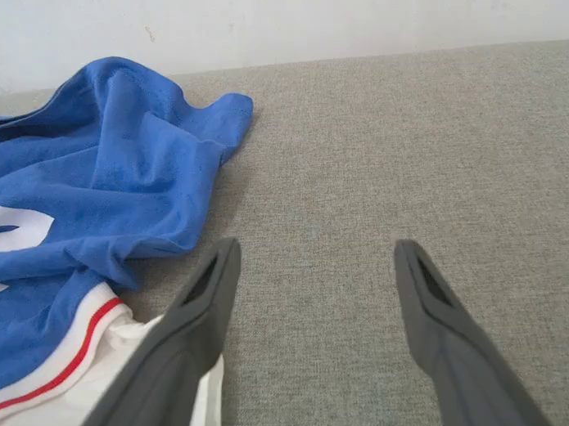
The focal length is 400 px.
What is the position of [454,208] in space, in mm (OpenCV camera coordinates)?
(100, -2, 233)

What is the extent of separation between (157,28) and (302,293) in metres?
0.45

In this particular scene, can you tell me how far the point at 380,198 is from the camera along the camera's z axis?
246 millimetres

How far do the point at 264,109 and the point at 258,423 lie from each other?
235mm

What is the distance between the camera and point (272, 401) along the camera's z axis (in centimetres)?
18.1

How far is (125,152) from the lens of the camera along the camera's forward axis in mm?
280

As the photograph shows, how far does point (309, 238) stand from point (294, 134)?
10.1 centimetres

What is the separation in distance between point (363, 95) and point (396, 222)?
14.7cm

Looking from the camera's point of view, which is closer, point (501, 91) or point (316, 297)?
point (316, 297)

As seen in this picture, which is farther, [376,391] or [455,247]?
[455,247]

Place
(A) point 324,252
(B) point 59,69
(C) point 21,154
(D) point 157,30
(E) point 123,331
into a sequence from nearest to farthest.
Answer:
(E) point 123,331
(A) point 324,252
(C) point 21,154
(D) point 157,30
(B) point 59,69

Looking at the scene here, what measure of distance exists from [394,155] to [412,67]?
0.14 meters

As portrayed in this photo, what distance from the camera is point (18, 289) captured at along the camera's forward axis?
0.23 metres

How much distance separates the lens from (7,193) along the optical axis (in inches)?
10.32

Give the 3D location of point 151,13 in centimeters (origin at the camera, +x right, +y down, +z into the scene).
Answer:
(-16.3, -24.6, 50.2)

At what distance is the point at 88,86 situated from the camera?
0.33 m

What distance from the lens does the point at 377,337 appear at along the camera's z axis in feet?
0.62

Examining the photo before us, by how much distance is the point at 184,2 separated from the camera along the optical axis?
488mm

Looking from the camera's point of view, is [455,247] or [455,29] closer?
[455,247]

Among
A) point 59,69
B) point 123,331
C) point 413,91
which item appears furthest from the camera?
point 59,69

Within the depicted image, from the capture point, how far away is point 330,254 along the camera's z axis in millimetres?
224

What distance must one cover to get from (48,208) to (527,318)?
0.900ft

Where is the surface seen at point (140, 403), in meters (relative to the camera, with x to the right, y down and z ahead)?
(-0.024, 0.031, 0.069)
